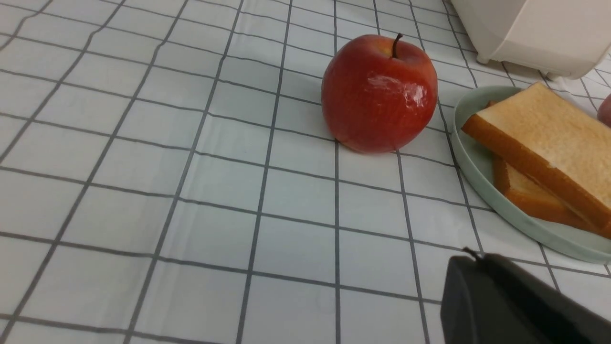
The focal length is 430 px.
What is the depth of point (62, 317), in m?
0.184
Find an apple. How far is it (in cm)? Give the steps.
Location: (378, 91)
Endpoints: (377, 35), (381, 152)
Apparent size = sqrt((381 - 377)**2 + (152 - 35)**2) = 117 px
Physical size ~ 7.7 cm
Depth = focal length * physical size / apparent size = 430 * 7.7 / 117 = 28.3 cm
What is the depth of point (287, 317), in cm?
20.8
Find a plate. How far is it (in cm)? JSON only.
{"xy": [574, 241], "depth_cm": 27.3}
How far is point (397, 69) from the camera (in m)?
0.265
